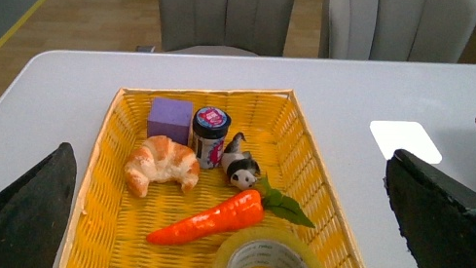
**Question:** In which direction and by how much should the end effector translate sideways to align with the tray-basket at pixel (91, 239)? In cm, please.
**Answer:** Left 11.3 centimeters

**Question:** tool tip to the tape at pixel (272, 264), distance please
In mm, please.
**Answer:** 366 millimeters

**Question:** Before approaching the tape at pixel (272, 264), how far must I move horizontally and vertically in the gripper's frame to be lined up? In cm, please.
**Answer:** Right 7.7 centimeters and down 30.9 centimeters

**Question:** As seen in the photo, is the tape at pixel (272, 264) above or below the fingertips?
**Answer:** Below

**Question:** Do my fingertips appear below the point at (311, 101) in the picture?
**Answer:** Yes

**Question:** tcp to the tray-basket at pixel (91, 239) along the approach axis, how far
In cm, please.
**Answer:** 18.7 centimeters

